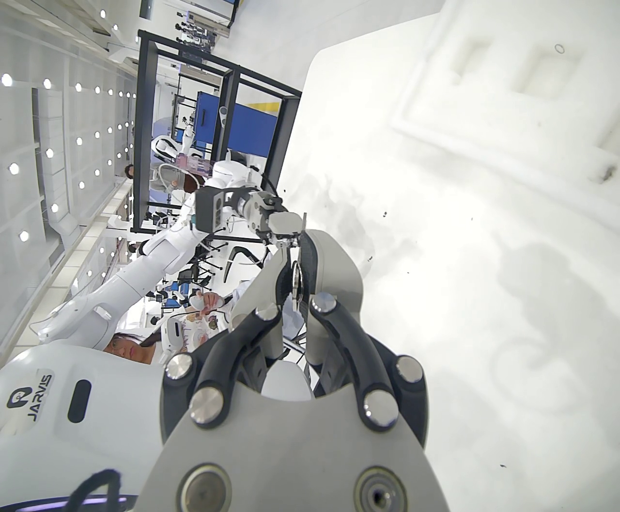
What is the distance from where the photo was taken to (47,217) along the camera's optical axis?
13.031ft

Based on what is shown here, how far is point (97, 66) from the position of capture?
166.51 inches

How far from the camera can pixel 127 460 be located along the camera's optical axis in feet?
0.998

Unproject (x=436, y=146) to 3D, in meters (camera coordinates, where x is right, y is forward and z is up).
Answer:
(0.173, 0.286, 0.132)

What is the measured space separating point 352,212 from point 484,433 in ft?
1.241

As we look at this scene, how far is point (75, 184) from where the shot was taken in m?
4.499

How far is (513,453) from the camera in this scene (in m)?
0.217

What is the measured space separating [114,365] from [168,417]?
48.3 centimetres

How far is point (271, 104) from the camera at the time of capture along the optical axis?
247.0 centimetres

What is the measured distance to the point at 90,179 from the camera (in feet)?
15.934

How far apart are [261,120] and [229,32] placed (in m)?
4.017

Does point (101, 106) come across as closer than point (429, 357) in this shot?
No

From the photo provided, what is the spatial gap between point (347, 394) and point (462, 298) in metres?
0.291

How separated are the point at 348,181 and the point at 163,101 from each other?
5.169 meters

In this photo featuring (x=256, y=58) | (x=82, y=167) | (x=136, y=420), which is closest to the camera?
(x=136, y=420)

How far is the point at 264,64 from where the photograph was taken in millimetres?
2748

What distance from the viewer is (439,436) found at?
0.288m

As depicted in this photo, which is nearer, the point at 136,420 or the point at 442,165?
the point at 442,165

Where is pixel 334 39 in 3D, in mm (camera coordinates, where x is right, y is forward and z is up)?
(240, 1562, 1494)

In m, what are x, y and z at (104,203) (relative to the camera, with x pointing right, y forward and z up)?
(-4.536, 5.171, 1.057)

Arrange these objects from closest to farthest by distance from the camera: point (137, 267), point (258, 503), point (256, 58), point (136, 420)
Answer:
point (258, 503), point (136, 420), point (137, 267), point (256, 58)

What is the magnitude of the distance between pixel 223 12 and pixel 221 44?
589 mm

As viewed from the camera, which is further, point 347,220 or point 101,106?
point 101,106
